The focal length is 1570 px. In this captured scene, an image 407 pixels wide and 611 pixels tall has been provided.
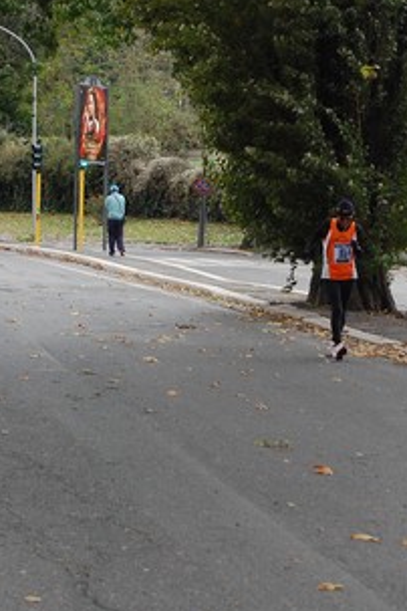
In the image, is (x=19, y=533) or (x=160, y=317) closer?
(x=19, y=533)

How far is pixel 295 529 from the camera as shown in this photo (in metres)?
7.65

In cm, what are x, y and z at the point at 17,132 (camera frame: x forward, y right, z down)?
(7715, -907, -844)

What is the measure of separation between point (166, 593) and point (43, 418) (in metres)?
4.87

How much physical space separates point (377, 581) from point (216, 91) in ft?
55.3

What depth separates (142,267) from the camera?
38031 millimetres

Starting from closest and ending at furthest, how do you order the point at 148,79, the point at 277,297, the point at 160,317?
the point at 160,317, the point at 277,297, the point at 148,79

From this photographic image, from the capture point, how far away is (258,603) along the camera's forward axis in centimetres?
619

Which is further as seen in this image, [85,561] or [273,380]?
[273,380]

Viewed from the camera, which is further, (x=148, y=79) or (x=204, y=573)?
(x=148, y=79)

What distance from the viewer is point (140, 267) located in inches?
1495

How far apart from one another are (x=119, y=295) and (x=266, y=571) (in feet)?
65.8

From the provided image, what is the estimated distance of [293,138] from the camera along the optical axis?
22494mm

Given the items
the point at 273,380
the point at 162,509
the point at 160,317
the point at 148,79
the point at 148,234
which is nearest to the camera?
the point at 162,509

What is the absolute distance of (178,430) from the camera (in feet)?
35.2

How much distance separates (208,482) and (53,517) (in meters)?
1.31

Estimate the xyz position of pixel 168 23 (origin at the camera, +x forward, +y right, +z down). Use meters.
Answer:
(23.17, -0.51, -4.14)

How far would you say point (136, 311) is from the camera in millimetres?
22689

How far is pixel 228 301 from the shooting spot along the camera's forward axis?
26998 mm

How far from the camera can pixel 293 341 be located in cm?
1894

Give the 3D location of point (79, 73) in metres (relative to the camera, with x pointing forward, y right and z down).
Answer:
(78.54, -6.14, -11.50)

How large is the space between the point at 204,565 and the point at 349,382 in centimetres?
780

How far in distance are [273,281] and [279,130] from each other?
529 inches
